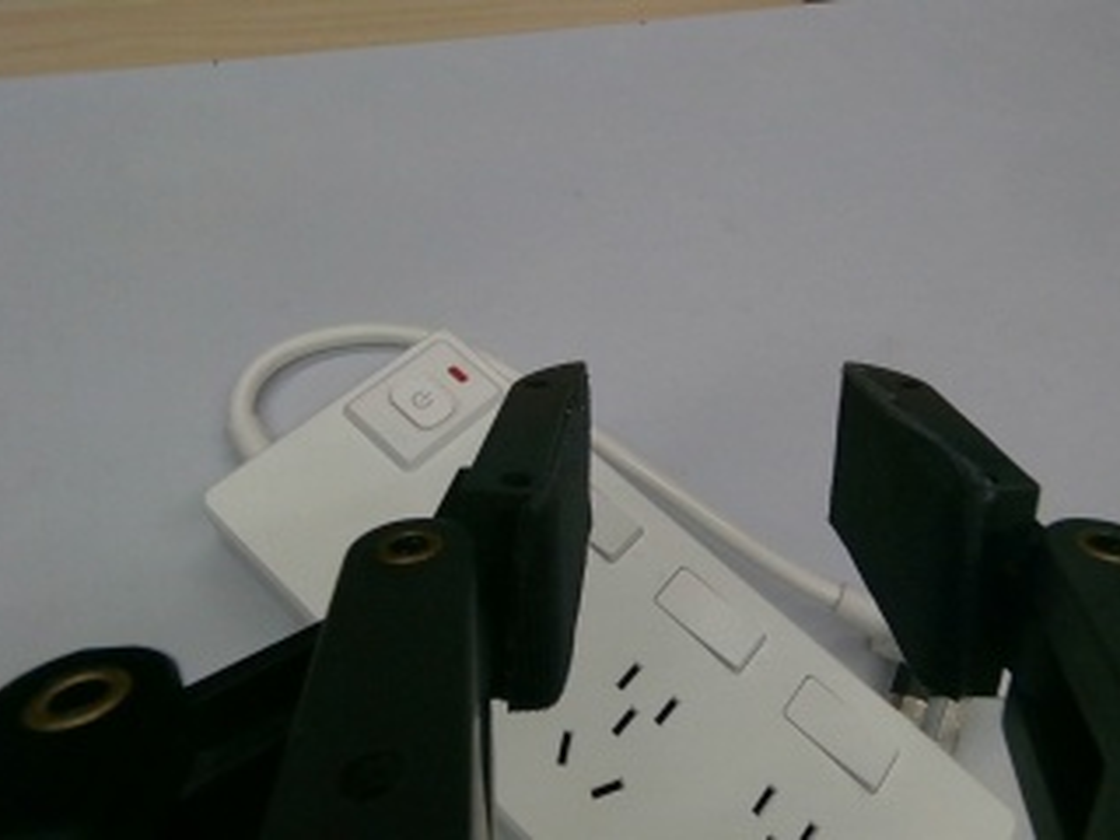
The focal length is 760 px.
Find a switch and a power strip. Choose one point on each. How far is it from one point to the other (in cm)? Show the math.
Switch: at (694, 603), depth ≈ 20.8 cm
Power strip: at (715, 736), depth ≈ 19.1 cm
Gap across the image ≈ 3.0 cm
Depth gap = 20.8 - 19.1 = 1.7 cm
Total distance = sqrt(gap across the image^2 + depth gap^2) = sqrt(3.0^2 + 1.7^2) = 3.4 cm
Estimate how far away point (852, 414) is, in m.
0.11
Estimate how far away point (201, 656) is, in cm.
20.2
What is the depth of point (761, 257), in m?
0.32
